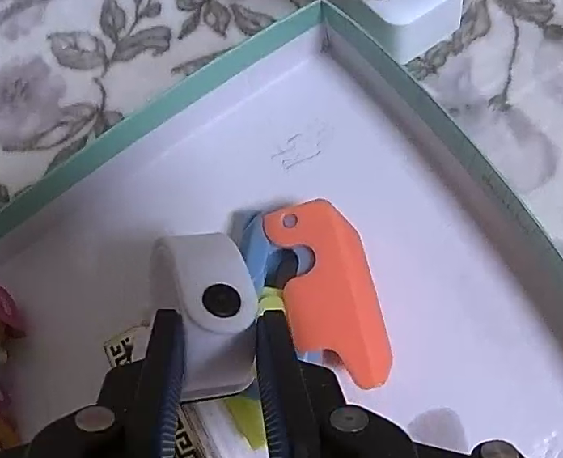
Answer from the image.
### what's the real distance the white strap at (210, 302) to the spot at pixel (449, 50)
About 6.6 in, straight-line.

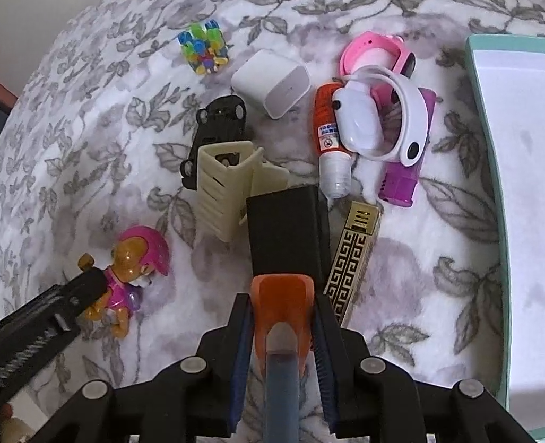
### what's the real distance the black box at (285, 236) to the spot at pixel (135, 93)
About 10.0 in, straight-line.

